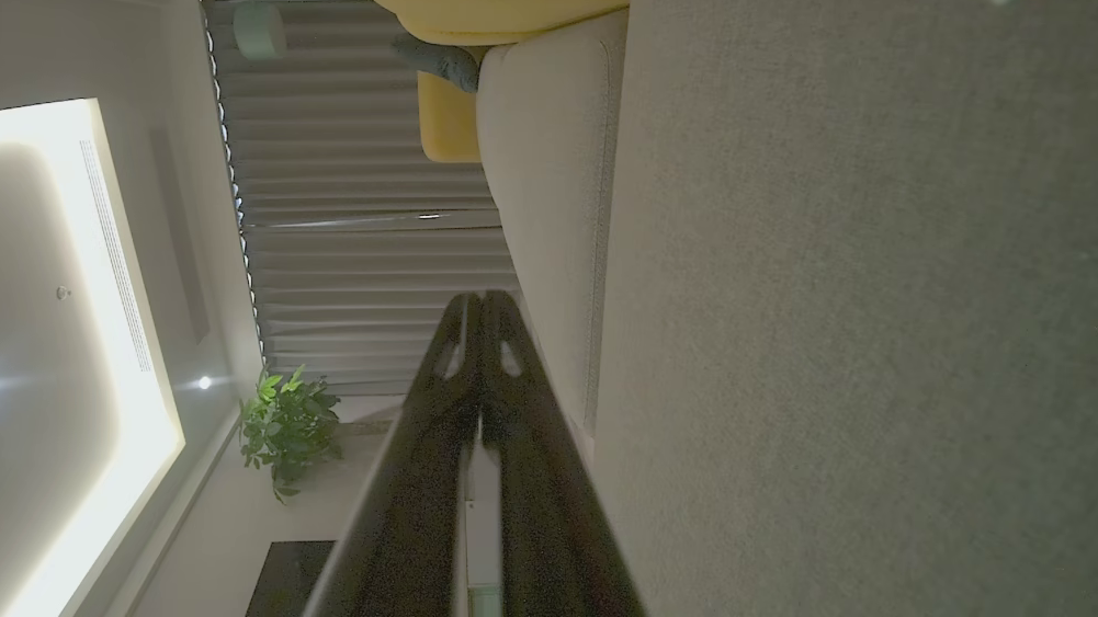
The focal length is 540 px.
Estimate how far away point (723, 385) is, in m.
0.228
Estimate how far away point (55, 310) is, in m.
2.600
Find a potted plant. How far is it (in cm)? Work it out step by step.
Position in the image: (284, 425)
Edges: (256, 386), (319, 464)
Size in pixels = √((319 - 256)² + (464 - 386)²) = 100 px
True size ≈ 68.6 cm
Depth = focal length × true size / size in pixels = 540 × 68.6 / 100 = 370.4 cm
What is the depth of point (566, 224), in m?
0.691
